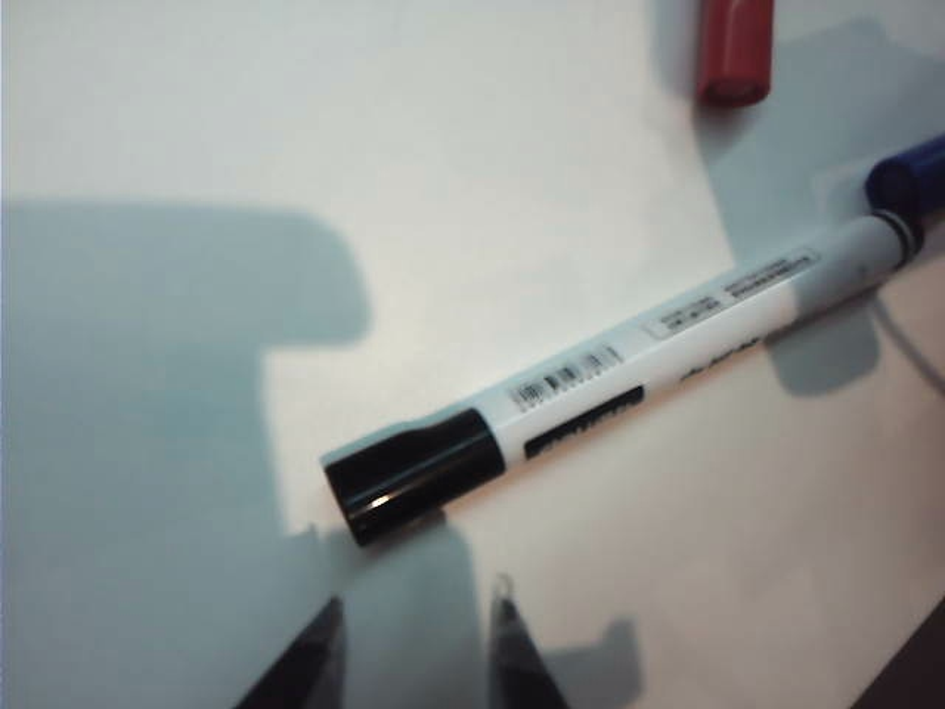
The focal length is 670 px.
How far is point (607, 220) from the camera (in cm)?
14.8
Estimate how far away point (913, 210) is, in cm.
15.2
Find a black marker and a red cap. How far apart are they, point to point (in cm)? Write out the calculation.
Black marker: at (607, 393), depth ≈ 13.3 cm
Red cap: at (736, 48), depth ≈ 14.3 cm
Offset in the image plane ≈ 7.8 cm
Depth offset = 14.3 − 13.3 = 1.0 cm
Distance = √(offset in the image plane² + depth offset²) = √(7.8² + 1.0²) = 7.9 cm
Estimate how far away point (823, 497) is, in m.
0.16
